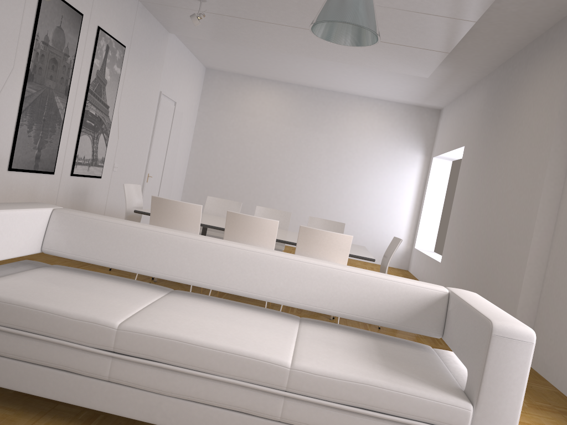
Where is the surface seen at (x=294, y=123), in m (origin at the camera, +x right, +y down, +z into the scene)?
(0.24, -1.73, 10.73)

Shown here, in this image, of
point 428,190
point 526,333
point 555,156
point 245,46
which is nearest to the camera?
point 526,333

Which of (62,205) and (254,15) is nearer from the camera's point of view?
(62,205)

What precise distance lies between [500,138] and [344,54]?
251 cm

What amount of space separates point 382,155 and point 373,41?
753 cm

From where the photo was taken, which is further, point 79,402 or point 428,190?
point 428,190

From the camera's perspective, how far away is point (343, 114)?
1063cm

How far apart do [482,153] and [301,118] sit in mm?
4620

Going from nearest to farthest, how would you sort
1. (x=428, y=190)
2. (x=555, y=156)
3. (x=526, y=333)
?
(x=526, y=333), (x=555, y=156), (x=428, y=190)

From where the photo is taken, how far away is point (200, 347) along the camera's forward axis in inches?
80.5

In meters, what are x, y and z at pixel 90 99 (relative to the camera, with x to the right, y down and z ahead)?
(-2.29, -1.22, 5.84)

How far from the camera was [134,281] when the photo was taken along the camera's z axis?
9.27ft

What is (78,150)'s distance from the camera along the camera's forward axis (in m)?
5.80

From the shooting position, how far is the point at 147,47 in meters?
7.20

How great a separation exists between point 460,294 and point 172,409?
4.94 ft

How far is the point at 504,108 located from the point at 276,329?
5.25 meters

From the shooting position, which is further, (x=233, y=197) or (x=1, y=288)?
(x=233, y=197)

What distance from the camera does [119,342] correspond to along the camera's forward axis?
2072mm

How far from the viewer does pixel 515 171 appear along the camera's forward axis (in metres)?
5.55

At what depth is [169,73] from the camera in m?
8.75

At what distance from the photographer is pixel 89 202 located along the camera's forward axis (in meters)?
6.36

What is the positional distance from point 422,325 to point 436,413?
656 mm

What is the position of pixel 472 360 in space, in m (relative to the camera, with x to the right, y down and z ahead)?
(0.80, 0.67, 2.08)
